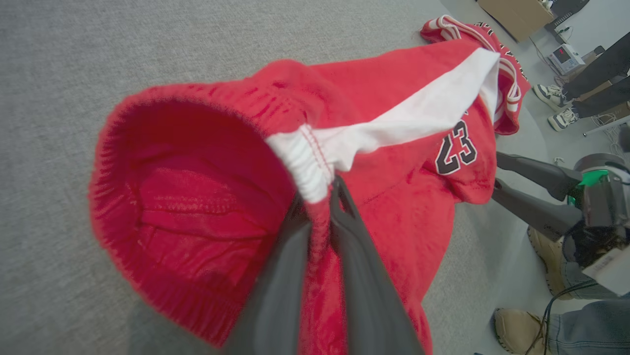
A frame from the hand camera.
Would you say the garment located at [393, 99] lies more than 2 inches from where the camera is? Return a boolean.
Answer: True
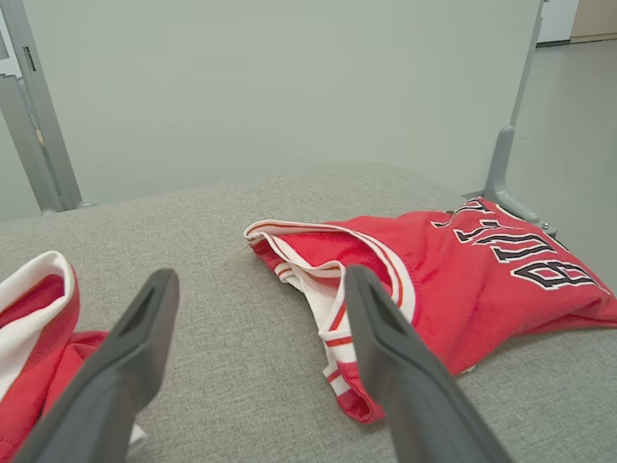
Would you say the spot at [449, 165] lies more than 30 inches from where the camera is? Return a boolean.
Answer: True
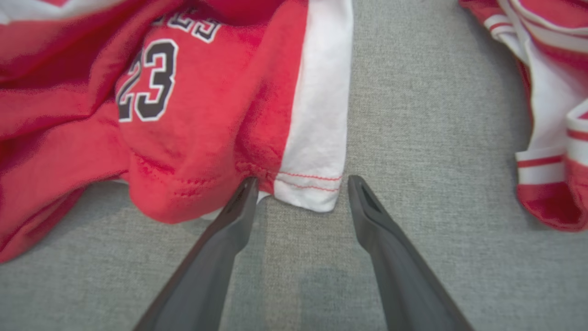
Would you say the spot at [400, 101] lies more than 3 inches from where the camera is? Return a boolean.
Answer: True
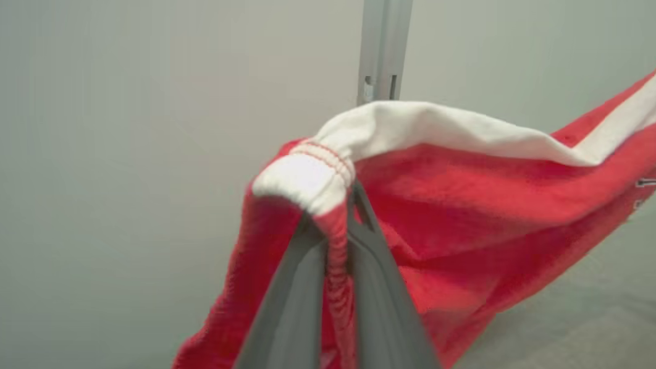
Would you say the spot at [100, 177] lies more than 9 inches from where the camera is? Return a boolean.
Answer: True
